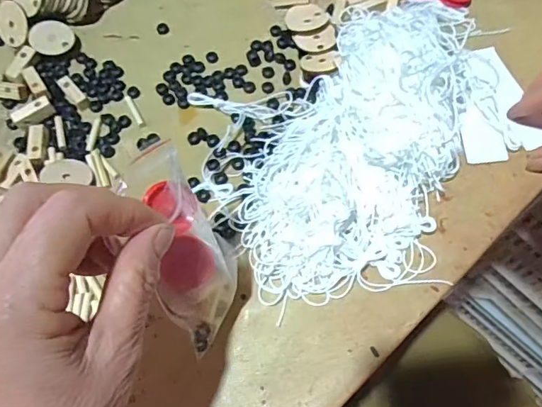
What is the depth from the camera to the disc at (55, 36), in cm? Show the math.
Opposite edges: (27, 38), (76, 38)
Actual size parallel to the image plane ~ 4.0 cm
Size in pixels = 76 - 27 = 49 px
Focal length ~ 460 px
Depth = focal length * actual size / size in pixels = 460 * 4.0 / 49 = 37.6 cm
